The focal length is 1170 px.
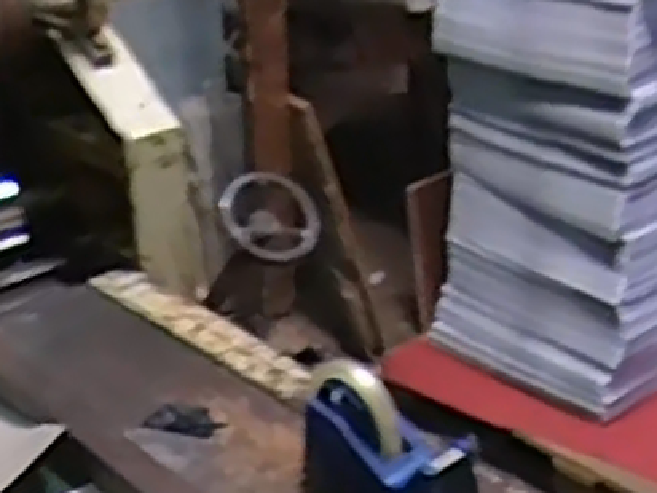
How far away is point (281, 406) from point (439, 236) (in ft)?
5.169

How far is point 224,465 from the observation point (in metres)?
1.043

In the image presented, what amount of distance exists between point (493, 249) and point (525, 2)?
1.800ft

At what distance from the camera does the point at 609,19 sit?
6.672ft

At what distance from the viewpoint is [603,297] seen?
2.285 m

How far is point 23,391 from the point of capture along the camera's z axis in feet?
3.690

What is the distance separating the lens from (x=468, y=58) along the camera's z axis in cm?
230.9

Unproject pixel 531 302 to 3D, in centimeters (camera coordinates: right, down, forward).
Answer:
(42.0, 11.6, 244.4)

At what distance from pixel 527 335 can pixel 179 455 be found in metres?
1.558

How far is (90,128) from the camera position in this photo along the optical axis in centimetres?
143.8

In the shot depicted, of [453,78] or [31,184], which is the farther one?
[453,78]

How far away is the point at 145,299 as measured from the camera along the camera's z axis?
1372 mm

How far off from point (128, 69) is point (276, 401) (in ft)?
1.712

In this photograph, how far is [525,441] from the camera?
2394 millimetres

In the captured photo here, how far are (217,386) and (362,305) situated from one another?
5.410 ft

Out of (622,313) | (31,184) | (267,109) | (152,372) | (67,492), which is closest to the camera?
(67,492)

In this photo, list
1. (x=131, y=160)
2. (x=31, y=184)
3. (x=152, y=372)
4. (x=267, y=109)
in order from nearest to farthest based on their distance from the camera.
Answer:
(x=152, y=372) → (x=131, y=160) → (x=31, y=184) → (x=267, y=109)

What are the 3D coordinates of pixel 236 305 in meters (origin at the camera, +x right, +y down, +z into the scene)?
(-0.224, 0.144, 2.842)

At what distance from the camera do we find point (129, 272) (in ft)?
4.701

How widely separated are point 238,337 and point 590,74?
107.6 cm

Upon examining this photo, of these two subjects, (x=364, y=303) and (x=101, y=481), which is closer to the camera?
(x=101, y=481)

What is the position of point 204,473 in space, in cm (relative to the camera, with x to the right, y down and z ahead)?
(-10.9, 19.9, 101.8)

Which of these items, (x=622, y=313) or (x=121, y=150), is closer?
(x=121, y=150)
